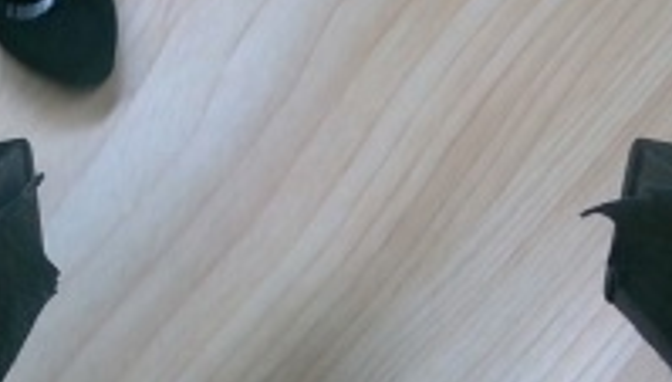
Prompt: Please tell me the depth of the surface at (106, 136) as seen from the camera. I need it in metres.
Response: Roughly 0.16 m from the viewpoint.

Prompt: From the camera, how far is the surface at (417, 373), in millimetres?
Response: That's 150 mm.

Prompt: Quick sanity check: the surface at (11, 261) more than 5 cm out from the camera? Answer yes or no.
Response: Yes.

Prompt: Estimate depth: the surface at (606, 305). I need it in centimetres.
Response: Depth: 16 cm.

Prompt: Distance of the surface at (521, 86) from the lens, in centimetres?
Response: It's 19 cm away.

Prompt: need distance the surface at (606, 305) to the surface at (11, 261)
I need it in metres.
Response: 0.13 m or so.

